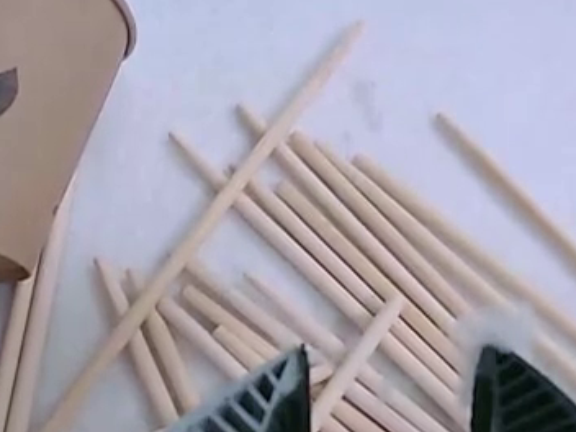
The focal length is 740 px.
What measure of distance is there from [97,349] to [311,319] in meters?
0.057

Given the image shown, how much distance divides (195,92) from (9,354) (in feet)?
0.305

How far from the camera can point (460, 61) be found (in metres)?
0.240

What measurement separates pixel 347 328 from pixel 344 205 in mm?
37

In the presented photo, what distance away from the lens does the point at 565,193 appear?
226 mm

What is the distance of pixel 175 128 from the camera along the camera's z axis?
0.743 feet

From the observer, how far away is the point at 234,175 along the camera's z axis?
0.716ft

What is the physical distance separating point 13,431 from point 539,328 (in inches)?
5.55

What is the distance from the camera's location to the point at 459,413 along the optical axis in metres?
0.197

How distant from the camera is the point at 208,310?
201mm

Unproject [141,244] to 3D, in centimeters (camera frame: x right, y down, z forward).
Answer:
(-4.1, 0.8, 21.4)

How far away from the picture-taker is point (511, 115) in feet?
0.770

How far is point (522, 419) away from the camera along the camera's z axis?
0.104 m

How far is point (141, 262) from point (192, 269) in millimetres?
16

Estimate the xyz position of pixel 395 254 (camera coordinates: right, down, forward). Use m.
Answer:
(0.031, 0.011, 0.214)

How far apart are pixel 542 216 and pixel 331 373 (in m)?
0.080

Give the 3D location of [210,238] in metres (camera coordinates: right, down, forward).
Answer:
(-0.022, 0.006, 0.213)

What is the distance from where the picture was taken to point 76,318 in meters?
0.203
